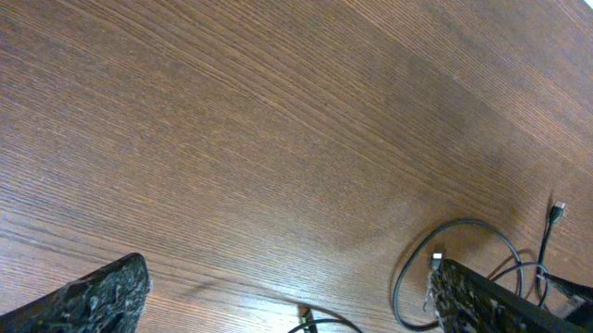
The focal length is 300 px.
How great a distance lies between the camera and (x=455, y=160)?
0.302 m

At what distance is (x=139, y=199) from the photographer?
225 millimetres

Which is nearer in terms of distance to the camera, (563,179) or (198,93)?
(198,93)

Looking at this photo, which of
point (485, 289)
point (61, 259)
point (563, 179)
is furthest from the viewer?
point (563, 179)

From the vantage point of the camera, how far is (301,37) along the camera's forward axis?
237 mm

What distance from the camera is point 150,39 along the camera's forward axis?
0.684 ft

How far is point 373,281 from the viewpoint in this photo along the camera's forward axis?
0.300 meters

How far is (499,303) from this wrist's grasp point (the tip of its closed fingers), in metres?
0.055

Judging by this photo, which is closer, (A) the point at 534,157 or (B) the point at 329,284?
(B) the point at 329,284

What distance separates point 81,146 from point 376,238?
257mm

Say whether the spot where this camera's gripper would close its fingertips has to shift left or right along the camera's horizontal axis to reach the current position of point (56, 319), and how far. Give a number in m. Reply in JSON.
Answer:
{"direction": "left", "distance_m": 0.047}

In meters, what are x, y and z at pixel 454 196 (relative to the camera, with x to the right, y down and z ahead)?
(0.163, 0.031, 0.310)

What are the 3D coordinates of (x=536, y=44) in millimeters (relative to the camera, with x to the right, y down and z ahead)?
(244, -125, 304)

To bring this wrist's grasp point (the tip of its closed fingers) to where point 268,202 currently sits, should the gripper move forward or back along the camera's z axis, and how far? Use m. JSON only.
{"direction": "forward", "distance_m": 0.159}

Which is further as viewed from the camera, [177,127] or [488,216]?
[488,216]

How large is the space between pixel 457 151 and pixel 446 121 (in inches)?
1.34

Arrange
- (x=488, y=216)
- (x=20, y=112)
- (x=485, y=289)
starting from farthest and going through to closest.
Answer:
(x=488, y=216), (x=20, y=112), (x=485, y=289)

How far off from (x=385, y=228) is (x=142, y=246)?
0.215 m

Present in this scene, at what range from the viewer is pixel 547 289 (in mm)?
379

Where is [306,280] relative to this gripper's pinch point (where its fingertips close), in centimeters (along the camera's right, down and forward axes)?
(0.9, 7.2, 18.3)

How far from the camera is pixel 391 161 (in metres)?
0.280

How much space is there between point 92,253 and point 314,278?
0.183 m

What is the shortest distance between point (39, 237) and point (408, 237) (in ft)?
1.013

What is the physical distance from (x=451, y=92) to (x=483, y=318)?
25.9 centimetres

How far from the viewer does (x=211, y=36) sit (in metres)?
0.219

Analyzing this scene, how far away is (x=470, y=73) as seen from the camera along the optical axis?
288mm

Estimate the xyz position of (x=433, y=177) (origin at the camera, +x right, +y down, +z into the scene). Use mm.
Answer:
(135, 10, 297)
